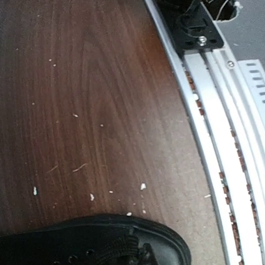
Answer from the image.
Prompt: Work out how far the metal rail located at <242, 175> is from the camera's viewpoint. (Unit: cm) A rough figure will do. Just the number.
Response: 21

Prompt: Work out how far the spot at <233, 172> is from the camera's viewpoint. (Unit: cm) A rough figure will do. Just the number.
Response: 21

Prompt: Work out how far the spot at <119, 141> is from the camera's viewpoint. (Unit: cm) A rough figure will do. Just the number.
Response: 22

Prompt: Work out how far the spot at <11, 174> is from the camera's viewpoint. (Unit: cm) A rough figure will do. Just the number.
Response: 21

